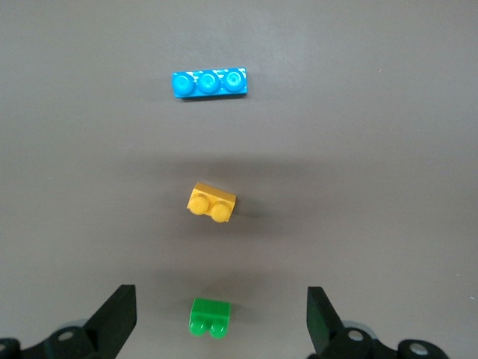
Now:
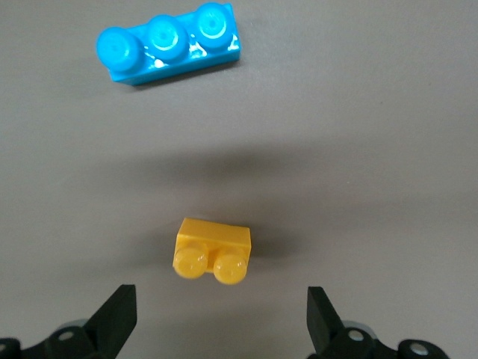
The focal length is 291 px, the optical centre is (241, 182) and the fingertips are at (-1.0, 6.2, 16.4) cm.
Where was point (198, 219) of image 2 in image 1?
[206, 184]
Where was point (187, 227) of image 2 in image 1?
[199, 187]
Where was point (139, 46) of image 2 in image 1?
[193, 83]
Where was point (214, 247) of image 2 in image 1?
[213, 201]
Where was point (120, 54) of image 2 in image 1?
[184, 86]
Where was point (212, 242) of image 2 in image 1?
[212, 197]
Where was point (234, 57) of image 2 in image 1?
[243, 94]
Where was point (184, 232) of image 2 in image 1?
[197, 188]
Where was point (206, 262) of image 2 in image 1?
[207, 208]
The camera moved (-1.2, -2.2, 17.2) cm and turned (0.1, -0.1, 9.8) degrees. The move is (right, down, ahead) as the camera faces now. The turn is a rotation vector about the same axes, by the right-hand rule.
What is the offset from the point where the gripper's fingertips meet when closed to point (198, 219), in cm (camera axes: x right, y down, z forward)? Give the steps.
Same point in image 1: (206, 184)
Lens distortion: small
With the camera's turn undone = (206, 184) rotated by (-0.1, 0.1, -9.8) degrees = (207, 190)
Parallax in y = 190 − 219 = -29 px
Pixels from centre = 190 − 182 = 8 px
Depth = (focal length × move down − pixels from centre × move ahead) ÷ parallax = (291 × (-2.2) − 8 × 17.2) ÷ (-29) = (-640.2 − 137.6) ÷ (-29) = -777.8 ÷ (-29) = 26.8 cm
Right of the camera = (x − centre x) × depth ÷ focal length = (198 − 241) × 26.8 ÷ 291 = -4.0 cm
Down from the camera = (y − centre y) × depth ÷ focal length = (219 − 182) × 26.8 ÷ 291 = 3.4 cm
From the fingertips = (right, down, depth) − fingertips = (-4.0, 3.4, 26.8) − (-1.0, 6.2, 16.4) = (-3.0, -2.8, 10.4) cm
Would the fingertips close on that exact spot? no
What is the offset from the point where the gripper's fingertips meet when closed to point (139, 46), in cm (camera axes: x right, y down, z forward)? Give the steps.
Same point in image 1: (193, 83)
Lens distortion: small
With the camera's turn undone = (193, 83) rotated by (-0.1, 0.1, -9.8) degrees = (177, 93)
Parallax in y = 93 − 46 = 47 px
Pixels from centre = 93 − 182 = -89 px
Depth = (focal length × move down − pixels from centre × move ahead) ÷ parallax = (291 × (-2.2) − (-89) × 17.2) ÷ 47 = (-640.2 − (-1530.8)) ÷ 47 = 890.6 ÷ 47 = 18.9 cm
Right of the camera = (x − centre x) × depth ÷ focal length = (139 − 241) × 18.9 ÷ 291 = -6.6 cm
Down from the camera = (y − centre y) × depth ÷ focal length = (46 − 182) × 18.9 ÷ 291 = -8.8 cm
From the fingertips = (right, down, depth) − fingertips = (-6.6, -8.8, 18.9) − (-1.0, 6.2, 16.4) = (-5.6, -15.0, 2.5) cm
Would the fingertips close on that exact spot? no
